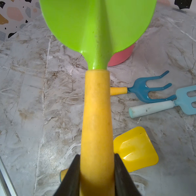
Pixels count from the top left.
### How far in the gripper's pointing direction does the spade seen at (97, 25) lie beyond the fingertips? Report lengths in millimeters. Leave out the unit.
32

